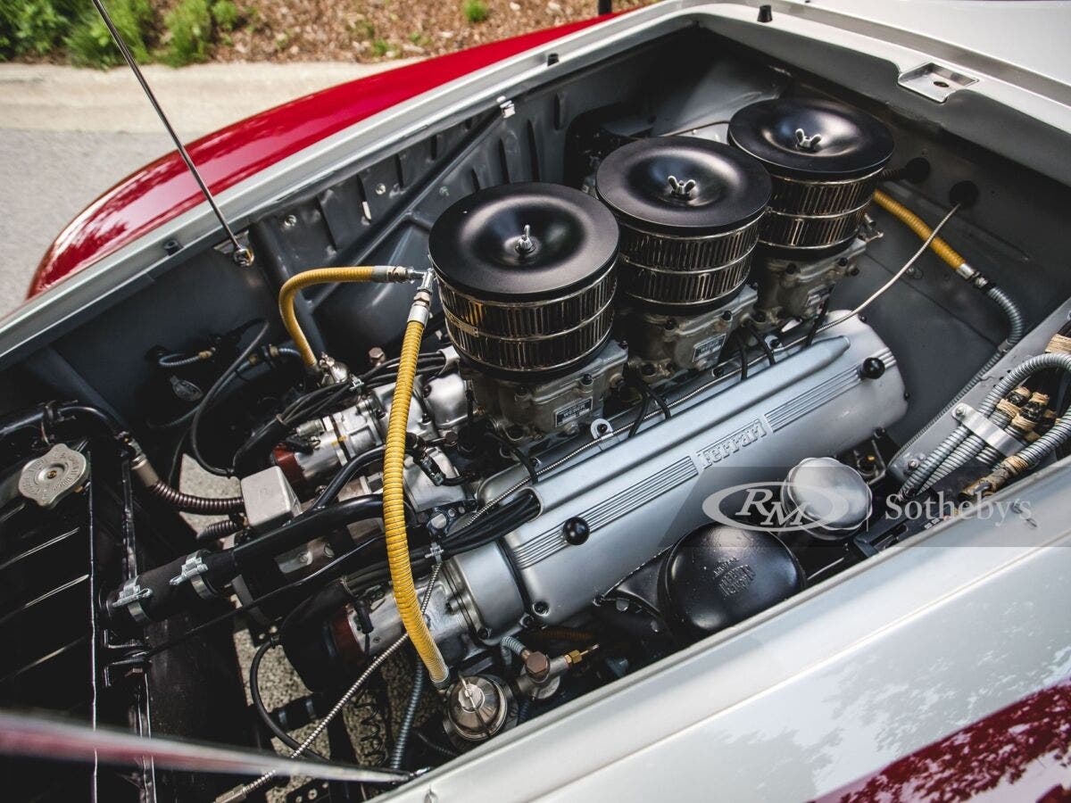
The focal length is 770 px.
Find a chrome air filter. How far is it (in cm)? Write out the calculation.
Location: (527, 277)
Edge pixels: (514, 186), (537, 376)
Size in pixels = sqrt((537 - 514)**2 + (376 - 186)**2) = 191 px
Actual size ~ 17.3 cm
Depth = focal length * actual size / size in pixels = 770 * 17.3 / 191 = 69.7 cm
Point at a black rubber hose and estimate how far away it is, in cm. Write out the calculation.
Location: (266, 598)
Edge pixels: (137, 658), (379, 542)
Size in pixels = sqrt((379 - 137)**2 + (658 - 542)**2) = 268 px
Actual size ~ 26.1 cm
Depth = focal length * actual size / size in pixels = 770 * 26.1 / 268 = 75.0 cm
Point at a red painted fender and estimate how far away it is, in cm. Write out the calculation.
Location: (253, 154)
Edge pixels: (31, 283), (601, 17)
Size in pixels = sqrt((601 - 31)**2 + (283 - 17)**2) = 629 px
Actual size ~ 86.1 cm
Depth = focal length * actual size / size in pixels = 770 * 86.1 / 629 = 105.4 cm
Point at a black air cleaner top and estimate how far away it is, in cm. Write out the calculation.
Location: (523, 242)
Edge pixels: (428, 248), (617, 234)
Size in pixels = sqrt((617 - 428)**2 + (248 - 234)**2) = 190 px
Actual size ~ 17.2 cm
Depth = focal length * actual size / size in pixels = 770 * 17.2 / 190 = 69.7 cm
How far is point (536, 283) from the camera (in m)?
0.659
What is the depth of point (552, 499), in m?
0.805
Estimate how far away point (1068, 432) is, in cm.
70.1
